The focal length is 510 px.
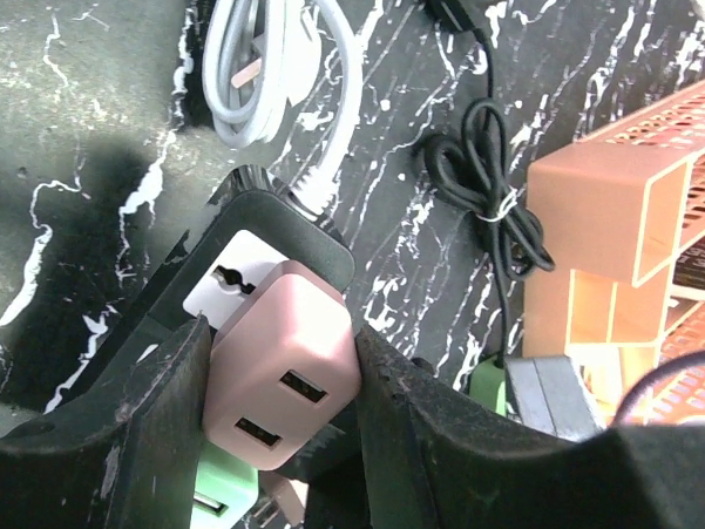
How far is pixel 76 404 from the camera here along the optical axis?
8.1 cm

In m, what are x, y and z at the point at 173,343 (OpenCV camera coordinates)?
(-0.043, 0.019, 0.117)

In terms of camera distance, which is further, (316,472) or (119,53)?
(316,472)

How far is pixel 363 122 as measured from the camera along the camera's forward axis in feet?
0.999

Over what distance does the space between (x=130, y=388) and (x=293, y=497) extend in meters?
0.261

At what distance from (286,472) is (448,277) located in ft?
0.662

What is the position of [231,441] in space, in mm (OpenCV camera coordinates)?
(-32, 46, 129)

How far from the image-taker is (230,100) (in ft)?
0.714

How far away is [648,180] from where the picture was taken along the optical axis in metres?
0.367

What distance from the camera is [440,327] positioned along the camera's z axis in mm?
413

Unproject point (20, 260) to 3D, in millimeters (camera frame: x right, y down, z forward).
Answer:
(-143, -2, 201)

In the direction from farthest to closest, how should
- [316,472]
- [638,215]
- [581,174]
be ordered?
[581,174]
[638,215]
[316,472]

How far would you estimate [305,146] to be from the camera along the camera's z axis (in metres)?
0.282

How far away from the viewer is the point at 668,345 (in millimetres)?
582

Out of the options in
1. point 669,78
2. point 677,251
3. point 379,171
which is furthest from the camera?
point 669,78

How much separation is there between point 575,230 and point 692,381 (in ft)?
1.150

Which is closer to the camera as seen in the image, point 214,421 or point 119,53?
point 214,421

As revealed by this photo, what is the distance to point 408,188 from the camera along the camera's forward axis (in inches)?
13.62

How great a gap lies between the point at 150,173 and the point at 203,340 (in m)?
0.131

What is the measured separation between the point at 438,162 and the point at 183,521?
27.1cm

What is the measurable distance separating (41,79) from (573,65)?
1.294ft

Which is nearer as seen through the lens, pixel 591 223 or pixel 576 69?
pixel 591 223

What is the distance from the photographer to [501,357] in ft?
1.501
